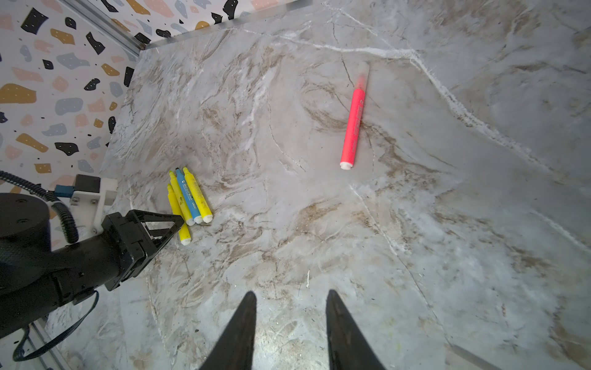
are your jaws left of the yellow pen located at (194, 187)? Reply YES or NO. NO
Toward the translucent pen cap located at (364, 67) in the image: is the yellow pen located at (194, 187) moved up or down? up
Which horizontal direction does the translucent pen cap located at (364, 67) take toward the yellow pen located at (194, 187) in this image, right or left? left
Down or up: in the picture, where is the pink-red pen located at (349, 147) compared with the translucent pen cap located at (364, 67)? down
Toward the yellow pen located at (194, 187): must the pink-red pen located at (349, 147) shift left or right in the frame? left
